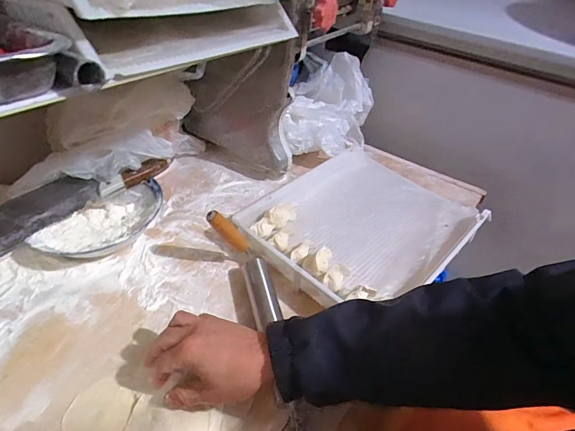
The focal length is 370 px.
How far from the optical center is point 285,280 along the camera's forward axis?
568 millimetres

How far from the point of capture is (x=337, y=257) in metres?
0.595

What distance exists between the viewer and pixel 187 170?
2.563ft

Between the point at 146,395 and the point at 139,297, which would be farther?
the point at 139,297

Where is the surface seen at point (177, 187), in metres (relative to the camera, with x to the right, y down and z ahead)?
(-0.214, -0.055, 0.729)

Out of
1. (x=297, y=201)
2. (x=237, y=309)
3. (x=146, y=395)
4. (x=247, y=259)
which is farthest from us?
(x=297, y=201)

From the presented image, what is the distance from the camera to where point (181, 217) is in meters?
0.663

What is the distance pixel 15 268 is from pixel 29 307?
7.5 cm

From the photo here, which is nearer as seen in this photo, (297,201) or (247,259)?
(247,259)

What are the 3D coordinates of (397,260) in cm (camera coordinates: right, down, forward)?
(17.5, 7.1, 59.5)

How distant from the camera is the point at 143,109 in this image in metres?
0.605

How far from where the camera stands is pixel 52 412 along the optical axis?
407mm

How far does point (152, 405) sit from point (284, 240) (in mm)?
281

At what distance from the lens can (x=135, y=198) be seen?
64.7cm

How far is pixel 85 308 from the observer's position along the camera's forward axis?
51.0 centimetres

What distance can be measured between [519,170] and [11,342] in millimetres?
932

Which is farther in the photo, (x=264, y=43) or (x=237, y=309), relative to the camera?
(x=237, y=309)

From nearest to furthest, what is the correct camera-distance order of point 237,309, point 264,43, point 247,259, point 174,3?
point 174,3
point 264,43
point 237,309
point 247,259

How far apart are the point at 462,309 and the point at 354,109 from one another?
54.9 cm

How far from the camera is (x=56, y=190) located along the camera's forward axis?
59.1 centimetres

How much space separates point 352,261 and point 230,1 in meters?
0.393

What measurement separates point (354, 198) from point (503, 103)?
0.367m

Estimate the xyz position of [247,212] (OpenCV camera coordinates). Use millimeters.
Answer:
(-67, -5, 620)
